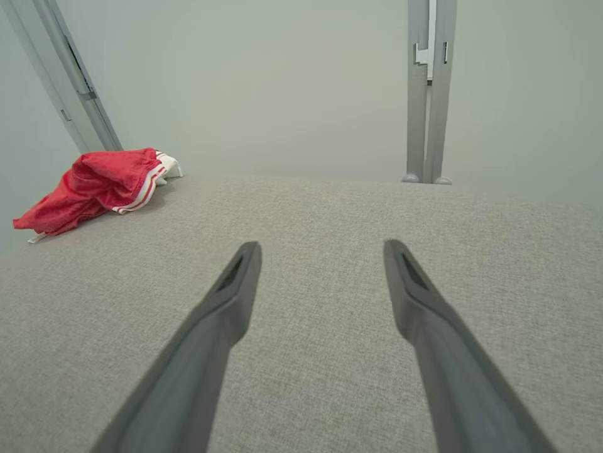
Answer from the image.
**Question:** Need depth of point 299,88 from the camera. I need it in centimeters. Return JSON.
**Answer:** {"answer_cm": 70.5}

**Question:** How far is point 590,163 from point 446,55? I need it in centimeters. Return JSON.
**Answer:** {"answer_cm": 32.8}

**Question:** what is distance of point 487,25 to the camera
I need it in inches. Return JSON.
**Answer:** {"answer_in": 19.5}

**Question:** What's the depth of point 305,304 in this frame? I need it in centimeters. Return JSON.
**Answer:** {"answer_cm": 24.4}

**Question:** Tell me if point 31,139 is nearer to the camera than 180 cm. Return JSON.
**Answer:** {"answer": true}

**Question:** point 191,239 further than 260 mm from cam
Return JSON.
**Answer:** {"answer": true}

